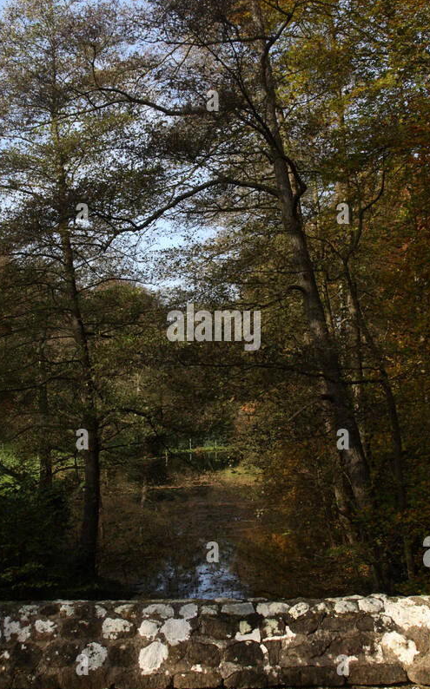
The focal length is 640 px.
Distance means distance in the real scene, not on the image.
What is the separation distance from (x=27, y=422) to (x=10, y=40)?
784 cm

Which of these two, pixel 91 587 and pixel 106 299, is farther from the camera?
pixel 106 299

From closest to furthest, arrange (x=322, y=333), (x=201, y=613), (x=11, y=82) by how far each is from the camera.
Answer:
(x=201, y=613), (x=322, y=333), (x=11, y=82)

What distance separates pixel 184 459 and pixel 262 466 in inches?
65.1

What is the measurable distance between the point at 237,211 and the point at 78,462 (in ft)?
20.6

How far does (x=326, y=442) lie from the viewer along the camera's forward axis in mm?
10171

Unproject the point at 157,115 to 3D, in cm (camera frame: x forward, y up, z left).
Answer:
(1038, 364, 91)

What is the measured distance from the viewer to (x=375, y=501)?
9479 mm

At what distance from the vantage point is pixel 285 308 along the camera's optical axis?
37.7 ft

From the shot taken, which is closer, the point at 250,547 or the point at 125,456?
the point at 125,456

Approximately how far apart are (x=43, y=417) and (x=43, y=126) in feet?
18.4

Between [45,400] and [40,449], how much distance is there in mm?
1092

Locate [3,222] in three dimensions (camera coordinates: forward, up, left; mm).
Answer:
(11282, 2122, 3700)

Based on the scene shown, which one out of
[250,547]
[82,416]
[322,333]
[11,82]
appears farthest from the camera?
[250,547]

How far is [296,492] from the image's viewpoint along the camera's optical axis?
43.0 feet

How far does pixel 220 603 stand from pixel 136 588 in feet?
34.7

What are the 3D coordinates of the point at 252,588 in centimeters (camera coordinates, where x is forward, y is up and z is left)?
(1276, -493, -75)

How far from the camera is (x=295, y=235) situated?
31.0 ft

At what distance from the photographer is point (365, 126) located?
9.57m

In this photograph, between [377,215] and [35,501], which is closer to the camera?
[35,501]

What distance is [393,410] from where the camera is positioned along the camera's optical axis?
8688 mm

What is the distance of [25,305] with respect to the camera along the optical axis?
12.3 m

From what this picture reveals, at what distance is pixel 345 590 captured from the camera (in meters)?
11.0
